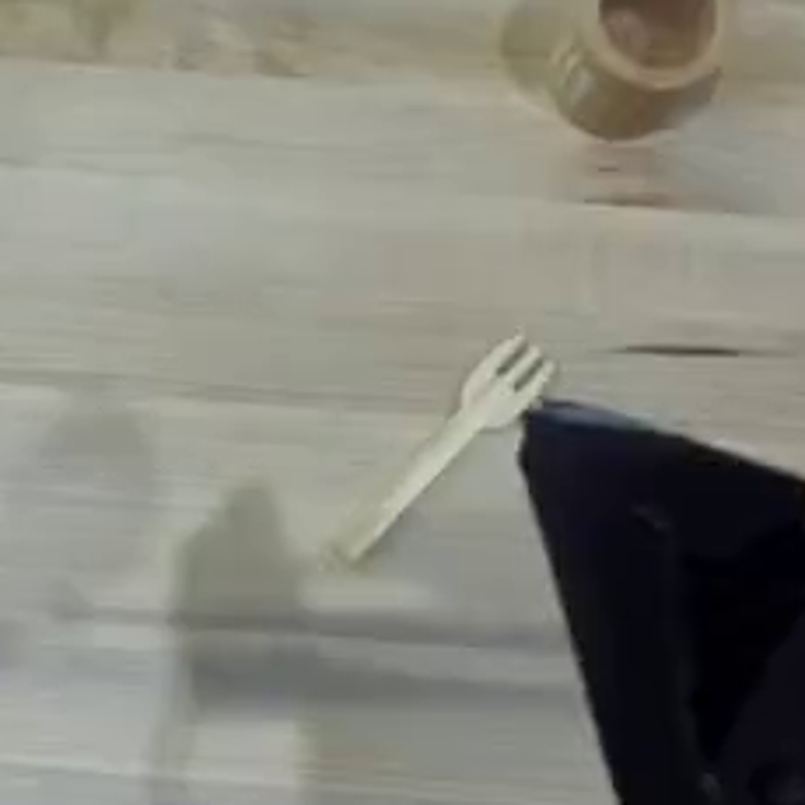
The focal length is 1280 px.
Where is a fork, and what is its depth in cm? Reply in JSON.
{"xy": [505, 383], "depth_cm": 50.5}
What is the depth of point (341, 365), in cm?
51.1
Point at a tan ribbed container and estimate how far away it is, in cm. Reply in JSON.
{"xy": [638, 57], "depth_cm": 50.5}
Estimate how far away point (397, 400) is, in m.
0.51
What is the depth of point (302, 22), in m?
0.54
